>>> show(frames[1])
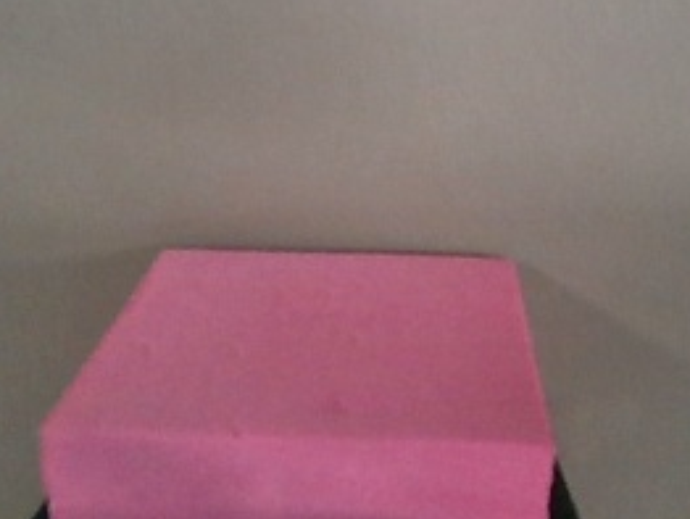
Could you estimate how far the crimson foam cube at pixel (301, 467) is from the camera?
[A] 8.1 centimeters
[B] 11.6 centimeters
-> B
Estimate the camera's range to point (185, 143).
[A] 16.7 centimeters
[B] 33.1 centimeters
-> A
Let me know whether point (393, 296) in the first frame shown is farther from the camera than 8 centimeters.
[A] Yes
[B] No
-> A
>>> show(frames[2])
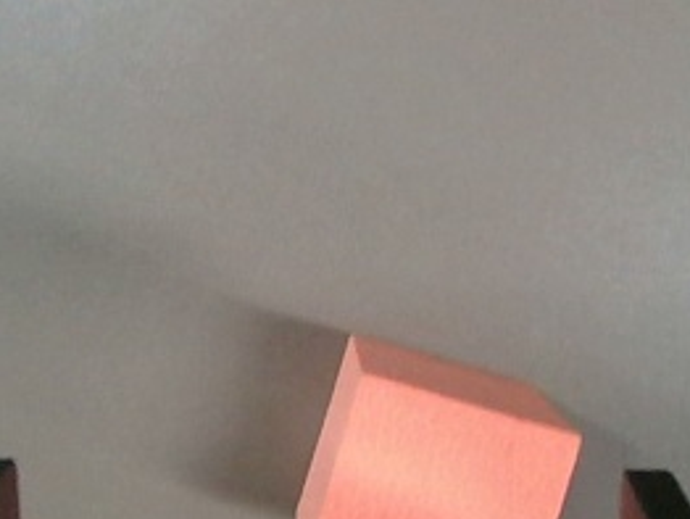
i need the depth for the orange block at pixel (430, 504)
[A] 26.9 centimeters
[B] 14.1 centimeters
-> A
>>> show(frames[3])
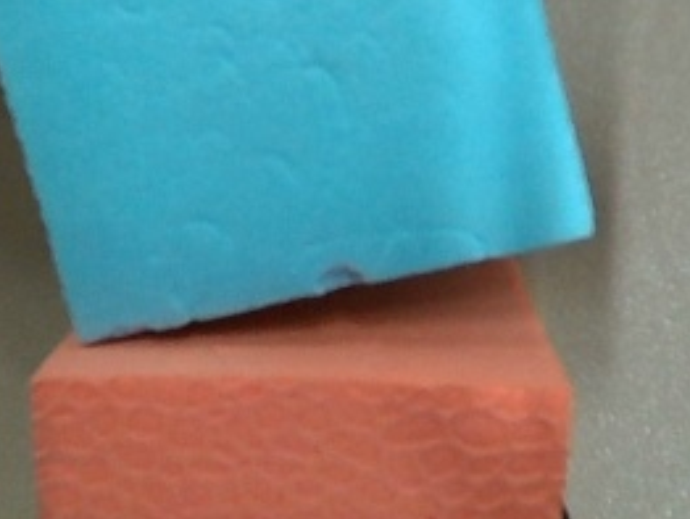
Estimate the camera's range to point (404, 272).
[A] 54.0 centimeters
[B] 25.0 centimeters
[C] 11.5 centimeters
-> C
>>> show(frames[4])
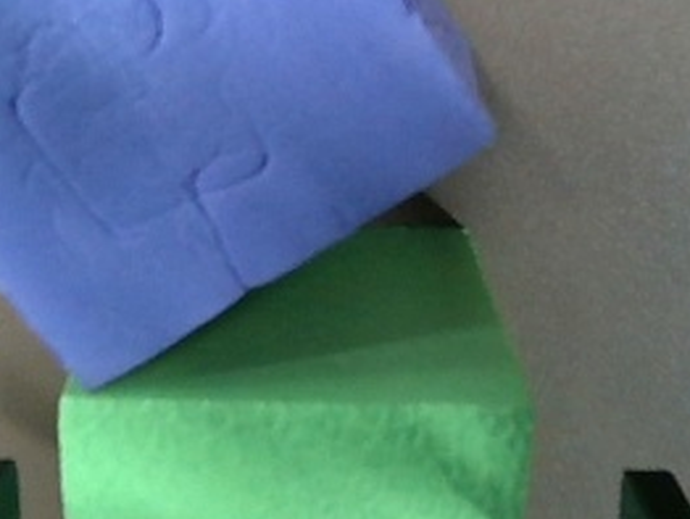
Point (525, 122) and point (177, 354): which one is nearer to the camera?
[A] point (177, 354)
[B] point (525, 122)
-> A
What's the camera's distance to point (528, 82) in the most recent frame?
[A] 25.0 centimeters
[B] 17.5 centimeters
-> B
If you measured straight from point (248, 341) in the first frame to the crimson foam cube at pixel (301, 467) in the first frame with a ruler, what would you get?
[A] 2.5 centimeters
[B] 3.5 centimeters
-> A
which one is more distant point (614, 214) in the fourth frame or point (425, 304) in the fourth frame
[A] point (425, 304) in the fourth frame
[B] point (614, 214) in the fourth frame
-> B
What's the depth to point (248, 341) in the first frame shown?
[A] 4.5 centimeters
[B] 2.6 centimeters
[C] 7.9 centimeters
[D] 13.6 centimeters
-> D
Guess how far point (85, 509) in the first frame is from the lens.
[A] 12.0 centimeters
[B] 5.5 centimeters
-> A
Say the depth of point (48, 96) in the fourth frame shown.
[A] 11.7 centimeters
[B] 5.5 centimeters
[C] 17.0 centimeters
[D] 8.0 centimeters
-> A
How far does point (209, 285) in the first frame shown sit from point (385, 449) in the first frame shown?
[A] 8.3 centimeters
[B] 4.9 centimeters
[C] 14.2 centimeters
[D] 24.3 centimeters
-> B
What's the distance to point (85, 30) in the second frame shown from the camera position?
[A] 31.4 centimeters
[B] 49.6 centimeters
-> A
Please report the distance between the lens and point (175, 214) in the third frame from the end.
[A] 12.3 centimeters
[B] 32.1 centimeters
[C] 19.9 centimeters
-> B
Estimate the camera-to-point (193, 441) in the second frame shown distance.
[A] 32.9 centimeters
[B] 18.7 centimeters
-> A
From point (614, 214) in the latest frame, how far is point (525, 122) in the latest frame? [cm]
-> 2.4 centimeters
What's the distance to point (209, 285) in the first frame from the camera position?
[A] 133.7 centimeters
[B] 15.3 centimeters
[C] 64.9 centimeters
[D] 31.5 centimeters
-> B
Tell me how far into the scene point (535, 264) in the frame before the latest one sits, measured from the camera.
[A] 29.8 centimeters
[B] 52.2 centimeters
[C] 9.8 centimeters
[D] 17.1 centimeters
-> D
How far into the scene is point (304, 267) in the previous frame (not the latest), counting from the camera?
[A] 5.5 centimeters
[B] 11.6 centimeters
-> B
